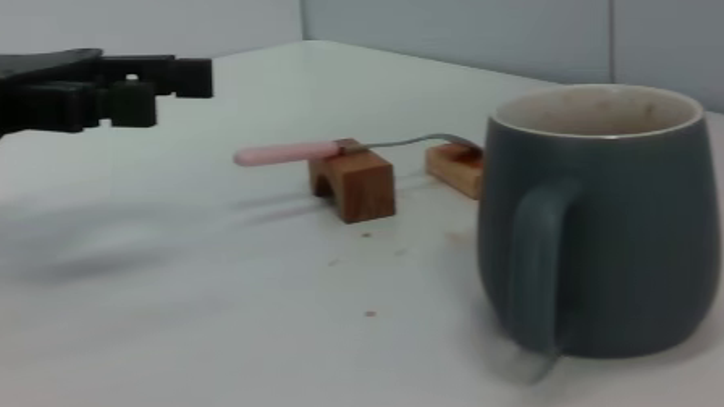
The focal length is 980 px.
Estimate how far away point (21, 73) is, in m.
0.453
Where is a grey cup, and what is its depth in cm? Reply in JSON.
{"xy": [598, 210], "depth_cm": 35.2}
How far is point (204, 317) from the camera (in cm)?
43.2
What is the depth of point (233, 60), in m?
1.000
